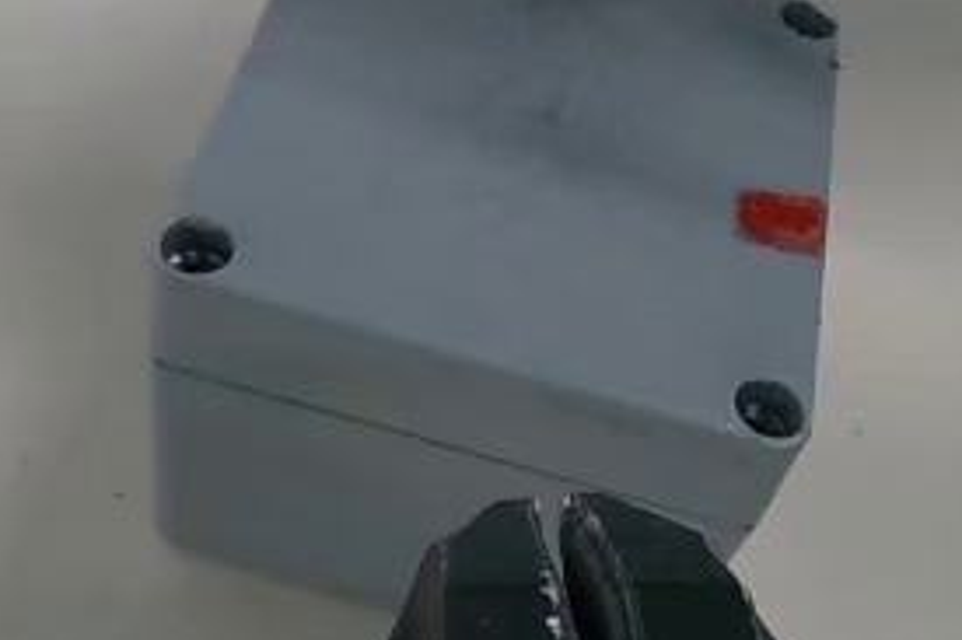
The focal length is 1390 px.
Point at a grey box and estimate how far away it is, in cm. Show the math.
Location: (494, 246)
Edges: (186, 193), (818, 350)
Apparent size = √((818 - 186)² + (350 - 193)²) = 651 px
True size ≈ 6.7 cm
Distance = focal length · true size / apparent size = 1390 · 6.7 / 651 = 14.3 cm
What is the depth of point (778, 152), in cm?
16.0
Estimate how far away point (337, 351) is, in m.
0.139
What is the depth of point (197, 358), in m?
0.144
